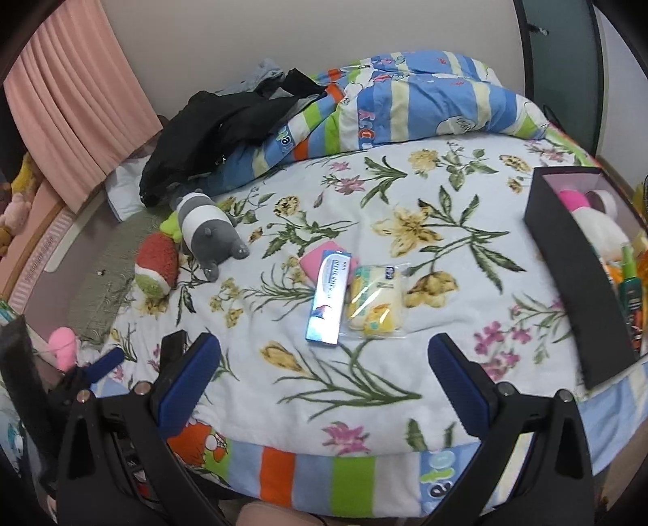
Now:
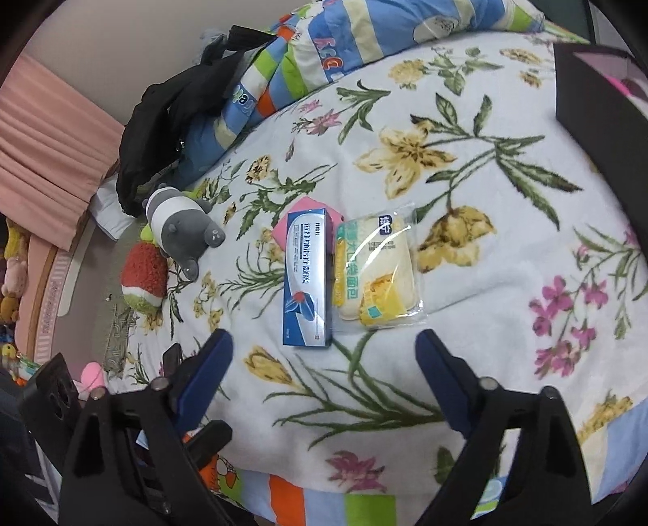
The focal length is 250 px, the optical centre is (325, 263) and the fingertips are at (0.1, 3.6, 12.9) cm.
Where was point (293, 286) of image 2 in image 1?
[320, 300]
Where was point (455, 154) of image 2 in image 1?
[442, 236]
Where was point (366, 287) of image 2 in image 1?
[370, 309]
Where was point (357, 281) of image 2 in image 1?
[365, 305]
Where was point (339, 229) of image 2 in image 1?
[358, 269]
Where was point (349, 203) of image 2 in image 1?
[363, 253]
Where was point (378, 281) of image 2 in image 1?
[379, 307]
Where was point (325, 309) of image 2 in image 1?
[340, 320]
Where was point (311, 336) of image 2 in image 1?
[328, 336]
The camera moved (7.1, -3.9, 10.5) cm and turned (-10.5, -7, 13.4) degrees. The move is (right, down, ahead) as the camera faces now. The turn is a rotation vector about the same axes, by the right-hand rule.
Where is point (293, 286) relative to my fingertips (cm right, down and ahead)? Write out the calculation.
Match in image 1: (320, 300)
Lens distortion: small
With the camera's turn undone = (320, 300) rotated by (10.5, 7, -13.4) degrees = (354, 251)
Shift in x = 354 − 293 = 61 px
Pixels from centre = 354 − 325 = 29 px
Depth = (focal length × move right − pixels from centre × move ahead) ÷ shift = (250 × 7.1 − 29 × 10.5) ÷ 61 = (1775 − 304.5) ÷ 61 = 1470.5 ÷ 61 = 24.1 cm
Right of the camera = (x − centre x) × depth ÷ focal length = (293 − 325) × 24.1 ÷ 250 = -3.1 cm
Down from the camera = (y − centre y) × depth ÷ focal length = (286 − 263) × 24.1 ÷ 250 = 2.2 cm
Offset = (right, down, depth) − fingertips = (-3.1, 2.2, 24.1) − (0.1, 3.6, 12.9) = (-3.2, -1.4, 11.2) cm
Between the fingers? no
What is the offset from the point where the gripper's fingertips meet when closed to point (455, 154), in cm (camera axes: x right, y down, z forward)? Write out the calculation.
Match in image 1: (442, 236)
Lens distortion: too large to triangulate
Estimated depth ≈ 23.5 cm
Right of the camera ≈ 14.6 cm
Down from the camera ≈ -12.3 cm
Offset = (right, down, depth) − fingertips = (14.6, -12.3, 23.5) − (0.1, 3.6, 12.9) = (14.5, -15.9, 10.6) cm
Between the fingers? no
